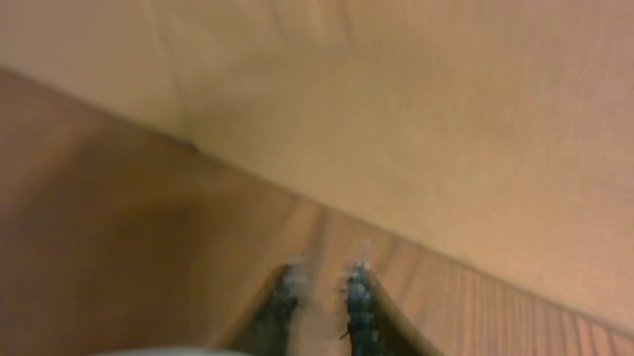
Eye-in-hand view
**Question:** How far does the spot at pixel <573, 79> lie from the point of view of this shot? In metres, please.
**Answer:** Maybe 0.128 m.

**Question:** What is the Euclidean distance between the spot at pixel <402, 133> and the spot at pixel <548, 288>? In metres, please.
**Answer:** I get 0.174 m.

**Question:** which is nearer, the spot at pixel <564, 228> or the spot at pixel <541, 324>
**Answer:** The nearer one is the spot at pixel <564, 228>.

**Question:** Give me the depth of the spot at pixel <402, 133>. In metres, please.
**Answer:** Looks like 0.180 m.

**Question:** For this image, determine the depth of the spot at pixel <548, 288>. In metres, please.
**Answer:** It's 0.237 m away.

**Question:** how about the spot at pixel <450, 79>, is it farther than 0.07 m from the camera
**Answer:** Yes

**Question:** How far is the spot at pixel <211, 68> from where the picture was taken? In metres, please.
**Answer:** Roughly 0.196 m from the viewpoint.

